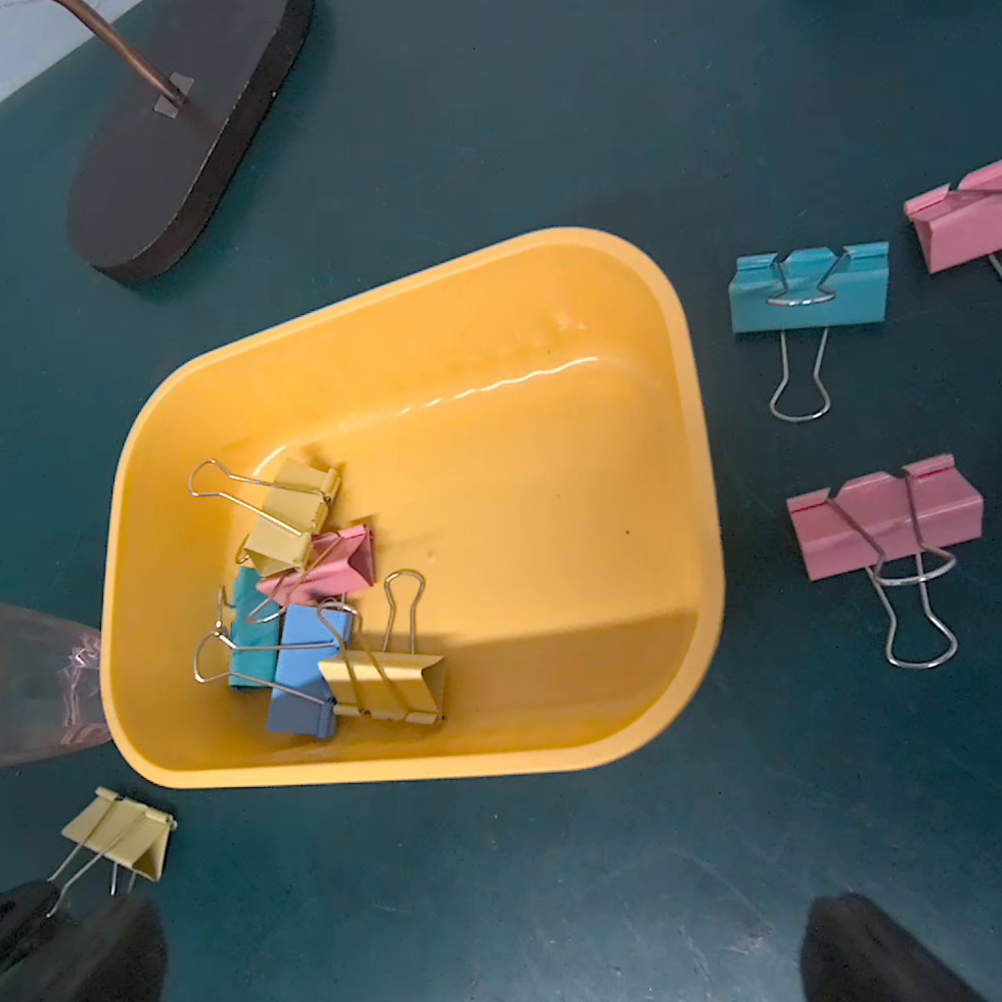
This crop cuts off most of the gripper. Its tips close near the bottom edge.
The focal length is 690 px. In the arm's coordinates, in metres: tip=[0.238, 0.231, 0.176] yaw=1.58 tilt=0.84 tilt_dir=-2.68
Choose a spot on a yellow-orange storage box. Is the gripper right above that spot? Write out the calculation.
Yellow-orange storage box: at (530, 423)
Going straight down, the gripper lands at: (677, 829)
Gap right in the picture ≈ -0.050 m
Gap up in the picture ≈ 0.150 m
Picture right, in the arm's axes = (cos(yaw), sin(yaw)) = (cos(1.58), sin(1.58)) = (-0.009, 1.000)
Picture up, in the arm's axes = (-sin(yaw), cos(yaw)) = (-1.000, -0.009)
Move = gap right × picture right + gap up × picture up = -0.050 × (-0.009, 1.000) + 0.150 × (-1.000, -0.009) = (-0.150, -0.051) m
Goal = tip + move = (0.238, 0.231) + (-0.150, -0.051) = (0.088, 0.180) m
Length of the move = √((-0.150)² + (-0.051)²) = 0.158 m
Lined up (within 0.02 m)? 0.158 ≥ 0.02, so no
